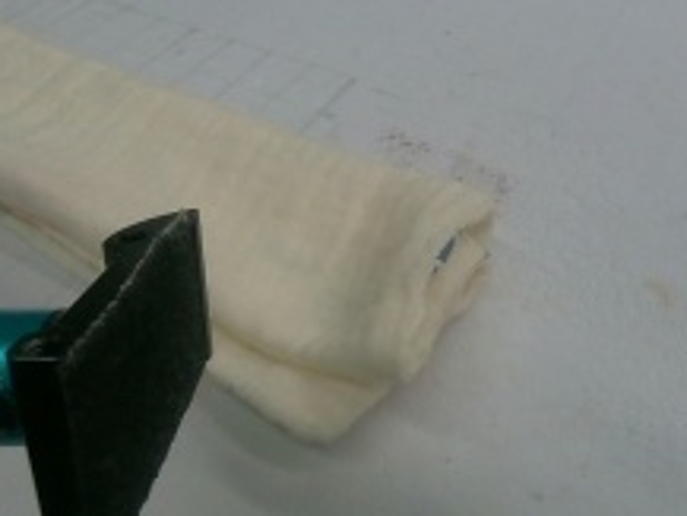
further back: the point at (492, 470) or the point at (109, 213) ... the point at (109, 213)
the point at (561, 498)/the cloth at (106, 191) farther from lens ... the cloth at (106, 191)
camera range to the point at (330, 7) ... 29.4 cm
